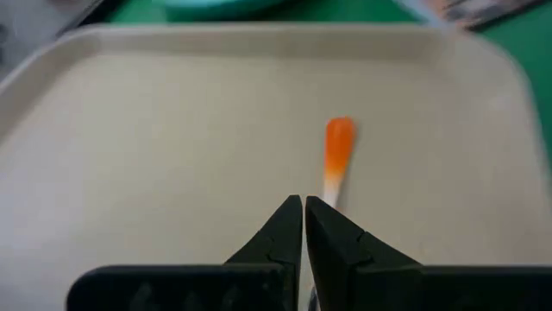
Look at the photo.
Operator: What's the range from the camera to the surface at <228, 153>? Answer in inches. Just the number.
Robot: 8.4
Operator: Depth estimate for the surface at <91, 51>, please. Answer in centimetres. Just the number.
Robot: 32.1
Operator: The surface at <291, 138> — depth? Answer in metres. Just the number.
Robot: 0.210
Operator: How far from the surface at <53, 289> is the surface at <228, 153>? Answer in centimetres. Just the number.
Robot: 14.4
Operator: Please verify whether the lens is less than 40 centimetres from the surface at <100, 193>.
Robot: Yes
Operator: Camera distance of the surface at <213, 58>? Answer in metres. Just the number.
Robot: 0.280
